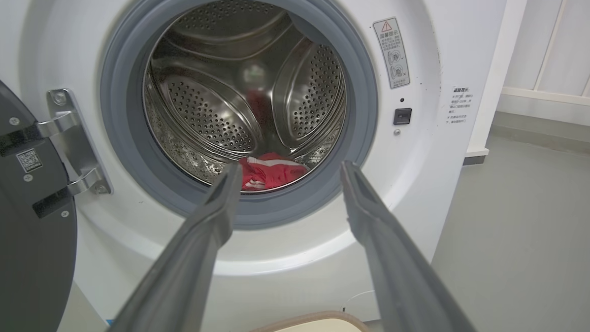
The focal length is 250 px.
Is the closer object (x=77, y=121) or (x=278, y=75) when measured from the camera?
(x=77, y=121)

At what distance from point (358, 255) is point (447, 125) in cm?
24.7

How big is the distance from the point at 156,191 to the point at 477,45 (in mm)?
444

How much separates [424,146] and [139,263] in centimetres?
45.1

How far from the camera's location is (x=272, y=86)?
0.666m

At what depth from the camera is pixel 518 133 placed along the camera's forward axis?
1.285m

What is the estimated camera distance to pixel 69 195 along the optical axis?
28.5cm

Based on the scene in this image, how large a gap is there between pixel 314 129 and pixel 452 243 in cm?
53.3

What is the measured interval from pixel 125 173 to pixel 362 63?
0.335 metres

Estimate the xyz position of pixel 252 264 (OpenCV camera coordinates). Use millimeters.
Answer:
(-73, 166, 424)

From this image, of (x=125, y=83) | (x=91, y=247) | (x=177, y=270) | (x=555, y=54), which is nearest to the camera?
(x=177, y=270)

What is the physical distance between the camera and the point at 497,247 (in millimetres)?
710

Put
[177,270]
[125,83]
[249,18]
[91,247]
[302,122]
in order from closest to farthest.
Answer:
[177,270] < [125,83] < [91,247] < [249,18] < [302,122]

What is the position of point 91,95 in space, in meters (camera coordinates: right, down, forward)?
(-0.235, -0.081, 0.276)

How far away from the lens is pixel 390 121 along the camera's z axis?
330 millimetres

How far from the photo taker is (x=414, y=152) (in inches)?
13.77

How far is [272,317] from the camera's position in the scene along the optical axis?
48.6 centimetres

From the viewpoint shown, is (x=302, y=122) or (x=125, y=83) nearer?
(x=125, y=83)

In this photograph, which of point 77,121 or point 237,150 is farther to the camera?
point 237,150

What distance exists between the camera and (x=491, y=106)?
996 mm

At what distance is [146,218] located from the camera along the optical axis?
0.366 meters

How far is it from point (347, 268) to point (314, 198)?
0.155 metres

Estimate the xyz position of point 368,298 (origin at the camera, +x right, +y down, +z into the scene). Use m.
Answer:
(0.142, 0.258, 0.491)
